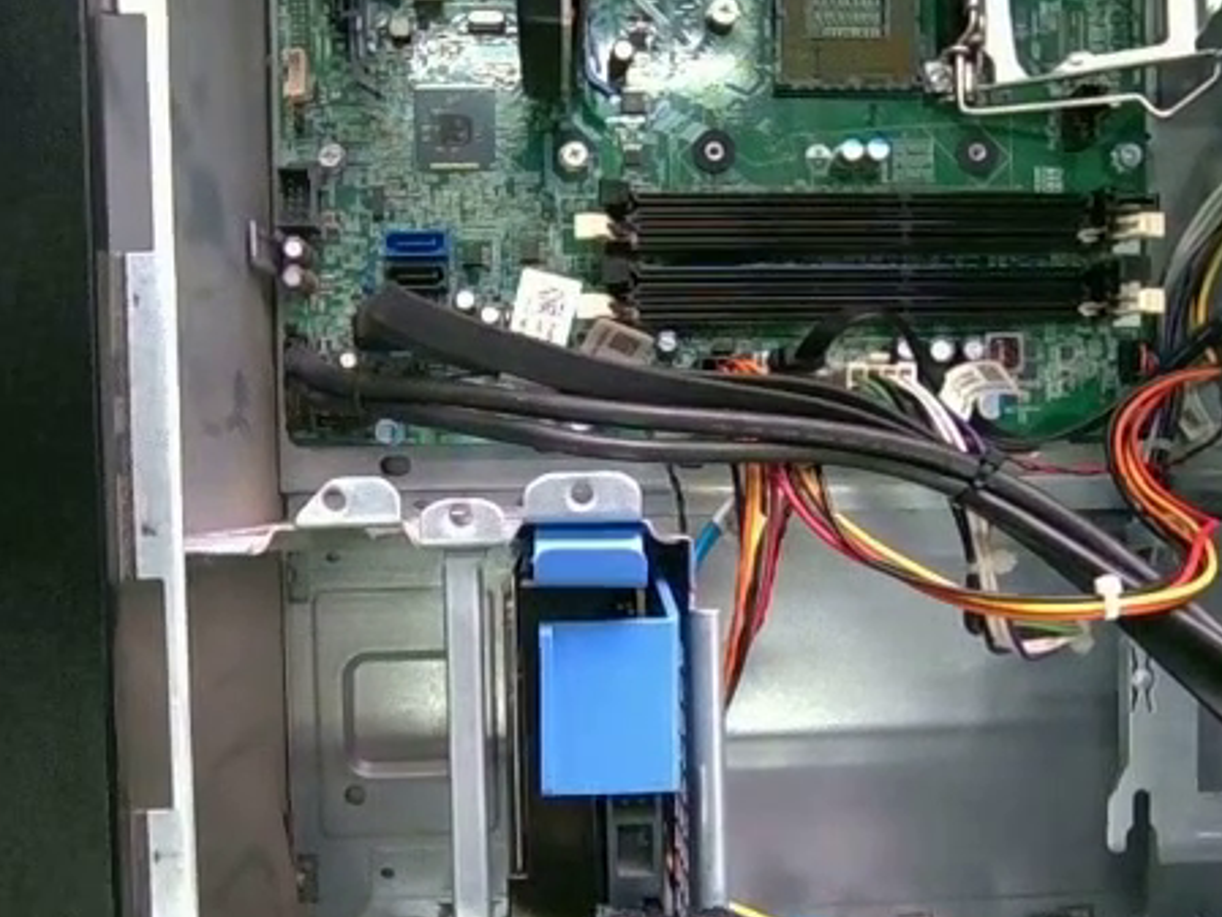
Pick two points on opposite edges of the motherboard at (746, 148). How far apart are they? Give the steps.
Real size: about 24.2 cm
Opposite edges: (276, 148), (1147, 148)
Apparent size = 1147 - 276 = 871 px
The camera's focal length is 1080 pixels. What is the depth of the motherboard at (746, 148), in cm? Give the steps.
Depth = focal length * real size / apparent size = 1080 * 24.2 / 871 = 30.0 cm
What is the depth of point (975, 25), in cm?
29.5
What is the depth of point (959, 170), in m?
0.300
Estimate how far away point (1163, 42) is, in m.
0.285
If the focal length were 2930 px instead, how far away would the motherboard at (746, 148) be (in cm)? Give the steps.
Depth = focal length * real size / apparent size = 2930 * 24.2 / 871 = 81.4 cm
